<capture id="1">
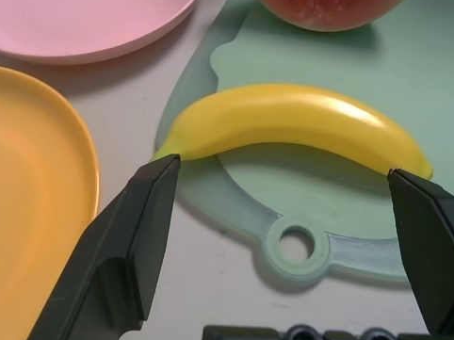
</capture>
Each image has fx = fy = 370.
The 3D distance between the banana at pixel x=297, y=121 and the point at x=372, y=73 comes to 9.5 cm.
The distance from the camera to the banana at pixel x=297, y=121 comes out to 21.4 cm.
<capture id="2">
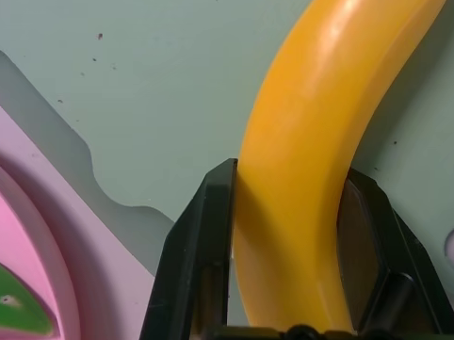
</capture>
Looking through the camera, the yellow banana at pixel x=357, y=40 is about 9.7 cm away.
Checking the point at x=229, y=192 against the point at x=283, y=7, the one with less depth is the point at x=229, y=192.
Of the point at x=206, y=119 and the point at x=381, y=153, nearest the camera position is the point at x=381, y=153.
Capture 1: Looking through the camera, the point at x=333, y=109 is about 21.3 cm away.
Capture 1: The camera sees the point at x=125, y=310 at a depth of 9.2 cm.
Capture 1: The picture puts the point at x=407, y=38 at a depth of 28.2 cm.
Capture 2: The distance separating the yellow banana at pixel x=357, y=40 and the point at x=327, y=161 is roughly 3.4 cm.
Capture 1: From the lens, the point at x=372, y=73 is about 26.7 cm away.
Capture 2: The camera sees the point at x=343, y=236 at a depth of 11.1 cm.
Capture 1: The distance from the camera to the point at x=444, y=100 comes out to 25.3 cm.
